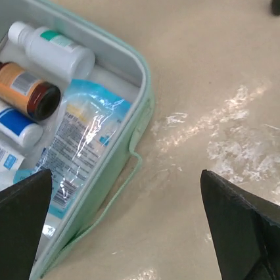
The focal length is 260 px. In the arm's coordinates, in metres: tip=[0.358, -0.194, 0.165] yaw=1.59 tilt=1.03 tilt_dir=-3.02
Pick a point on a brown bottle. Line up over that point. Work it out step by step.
Brown bottle: pixel (20, 88)
Spot straight below the gripper: (150, 178)
Error right in the picture: about -0.133 m
Error up in the picture: about 0.092 m
Picture right, in the arm's axes = (cos(yaw), sin(yaw)) = (cos(1.59), sin(1.59)) = (-0.019, 1.000)
Picture up, in the arm's axes = (-sin(yaw), cos(yaw)) = (-1.000, -0.019)
Move = error right * picture right + error up * picture up = -0.133 * (-0.019, 1.000) + 0.092 * (-1.000, -0.019) = (-0.089, -0.135) m
New position = tip + move = (0.358, -0.194) + (-0.089, -0.135) = (0.269, -0.329) m
Length of the move = sqrt((-0.089)^2 + (-0.135)^2) = 0.162 m
Lined up to begin with (within 0.02 m)? 0.162 >= 0.02, so no
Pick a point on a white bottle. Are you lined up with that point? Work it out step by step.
White bottle: pixel (53, 49)
Spot straight below the gripper: (150, 178)
Error right in the picture: about -0.097 m
Error up in the picture: about 0.134 m
Picture right, in the arm's axes = (cos(yaw), sin(yaw)) = (cos(1.59), sin(1.59)) = (-0.019, 1.000)
Picture up, in the arm's axes = (-sin(yaw), cos(yaw)) = (-1.000, -0.019)
Move = error right * picture right + error up * picture up = -0.097 * (-0.019, 1.000) + 0.134 * (-1.000, -0.019) = (-0.132, -0.100) m
New position = tip + move = (0.358, -0.194) + (-0.132, -0.100) = (0.226, -0.294) m
Length of the move = sqrt((-0.132)^2 + (-0.100)^2) = 0.166 m
Lined up (within 0.02 m)? 0.166 >= 0.02, so no
